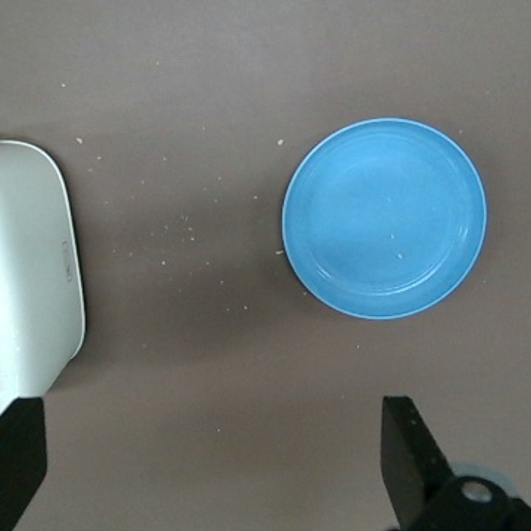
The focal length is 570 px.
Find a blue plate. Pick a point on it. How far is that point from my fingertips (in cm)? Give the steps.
Where the fingertips would meet: pixel (216, 408), depth ≈ 16.4 cm
Blue plate: pixel (386, 197), depth ≈ 56.4 cm
Ahead = object depth - fingertip depth = 56.4 - 16.4 = 40.0 cm
Right of the fingertips ≈ 14.3 cm
Down from the fingertips ≈ -5.7 cm
Total distance = sqrt(ahead^2 + right^2 + down^2) = sqrt(40.0^2 + 14.3^2 + (-5.7)^2) = 42.9 cm
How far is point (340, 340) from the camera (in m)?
0.59
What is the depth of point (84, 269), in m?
0.58
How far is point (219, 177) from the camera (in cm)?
56.4
